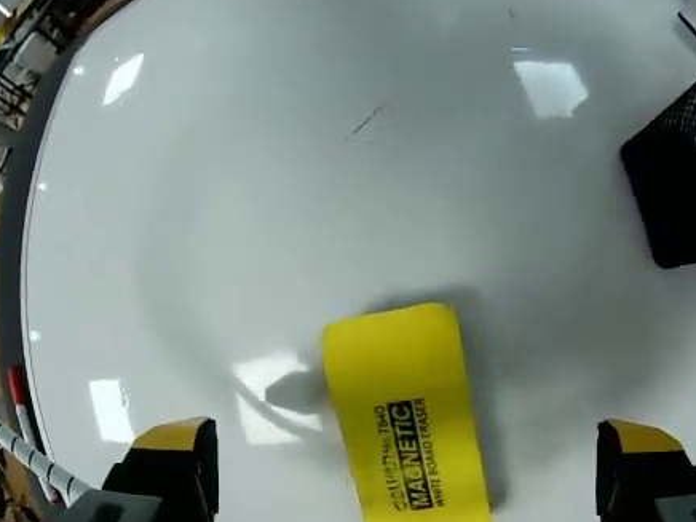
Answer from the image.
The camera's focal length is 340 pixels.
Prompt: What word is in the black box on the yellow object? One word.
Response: Magnetic

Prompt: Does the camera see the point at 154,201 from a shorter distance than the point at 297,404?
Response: no

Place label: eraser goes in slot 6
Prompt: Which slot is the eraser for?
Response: Slot 6

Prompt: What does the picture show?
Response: A yellow whiteboard eraser lies on a glossy white surface between two gripper fingers.

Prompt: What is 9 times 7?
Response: 9 times 7 is 63.

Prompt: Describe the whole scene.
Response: A glossy white surface with bright light reflections fills most of the view, with a yellow magnetic whiteboard eraser near the bottom. Black and yellow gripper fingers show at the lower left and right, and a black object with a mesh part is at the right edge. Some clutter is visible past the surface's dark edge on the left.

